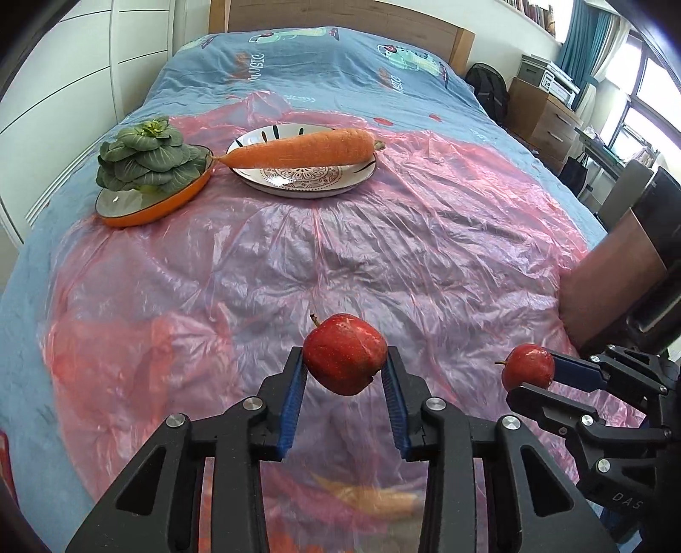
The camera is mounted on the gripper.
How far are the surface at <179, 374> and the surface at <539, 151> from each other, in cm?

208 cm.

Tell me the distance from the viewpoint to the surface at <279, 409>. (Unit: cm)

8 cm.

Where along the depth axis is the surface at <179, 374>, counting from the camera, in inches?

5 in.

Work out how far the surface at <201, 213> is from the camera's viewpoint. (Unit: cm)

23 cm.

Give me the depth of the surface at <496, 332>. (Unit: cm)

20 cm.

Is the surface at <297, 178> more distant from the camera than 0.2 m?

Yes.

